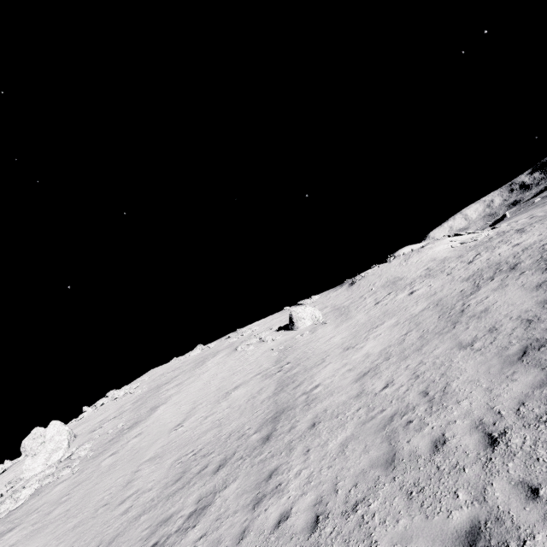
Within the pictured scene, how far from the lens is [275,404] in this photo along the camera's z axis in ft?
45.5

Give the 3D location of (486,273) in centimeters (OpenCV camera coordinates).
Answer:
(1338, -3, 1716)

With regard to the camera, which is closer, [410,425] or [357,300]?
[410,425]

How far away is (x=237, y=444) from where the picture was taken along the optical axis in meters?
11.8

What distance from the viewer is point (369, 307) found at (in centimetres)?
2411

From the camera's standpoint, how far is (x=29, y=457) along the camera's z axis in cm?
2162

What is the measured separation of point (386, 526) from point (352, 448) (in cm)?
276

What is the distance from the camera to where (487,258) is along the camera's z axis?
812 inches

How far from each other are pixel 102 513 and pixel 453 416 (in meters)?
14.3

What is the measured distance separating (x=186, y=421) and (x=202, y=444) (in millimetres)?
4232

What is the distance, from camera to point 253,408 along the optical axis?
48.5ft

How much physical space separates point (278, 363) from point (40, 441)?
68.5 ft

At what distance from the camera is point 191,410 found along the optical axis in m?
18.7

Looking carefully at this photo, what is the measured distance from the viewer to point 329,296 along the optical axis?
4003cm

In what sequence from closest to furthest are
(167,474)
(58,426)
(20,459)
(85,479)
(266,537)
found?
(266,537)
(167,474)
(85,479)
(58,426)
(20,459)

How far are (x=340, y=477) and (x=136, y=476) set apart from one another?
11.7 metres

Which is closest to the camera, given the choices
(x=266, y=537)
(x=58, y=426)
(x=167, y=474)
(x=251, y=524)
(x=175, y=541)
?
(x=266, y=537)

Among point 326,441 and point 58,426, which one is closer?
point 326,441

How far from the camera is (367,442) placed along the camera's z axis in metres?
7.66

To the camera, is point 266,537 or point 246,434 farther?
point 246,434

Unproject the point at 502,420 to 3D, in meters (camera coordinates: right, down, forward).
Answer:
(4.92, 3.16, 5.87)

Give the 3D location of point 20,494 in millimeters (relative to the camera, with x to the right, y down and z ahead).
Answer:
(-15708, 13695, 16953)

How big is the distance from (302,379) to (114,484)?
10.8m
